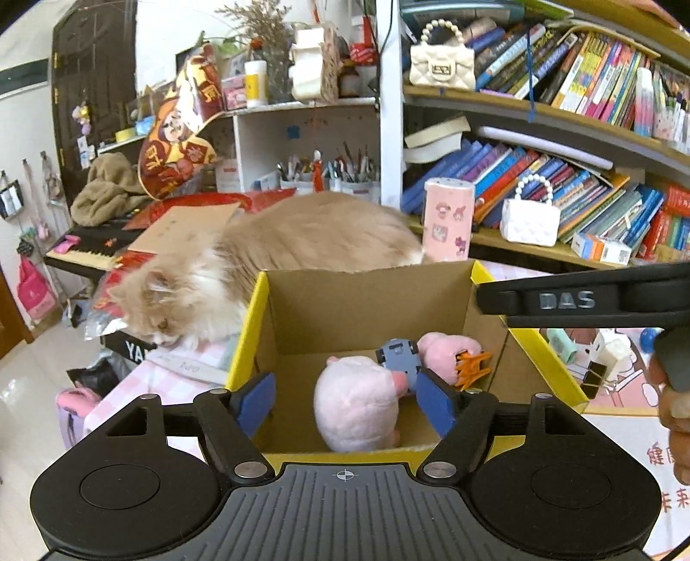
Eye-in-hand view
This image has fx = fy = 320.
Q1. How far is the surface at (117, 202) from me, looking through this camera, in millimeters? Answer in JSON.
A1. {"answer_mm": 785}

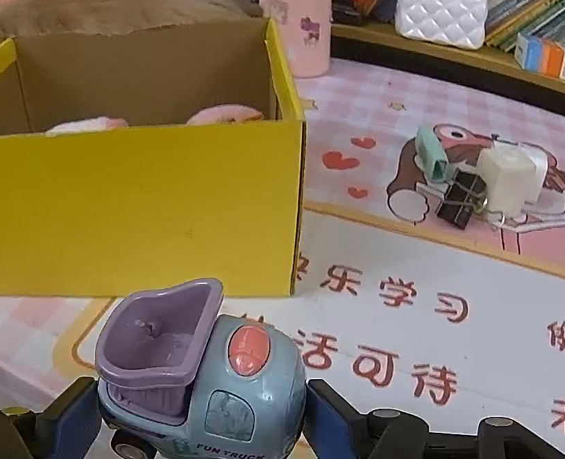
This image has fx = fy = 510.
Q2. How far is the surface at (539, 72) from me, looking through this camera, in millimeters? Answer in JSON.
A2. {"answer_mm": 607}

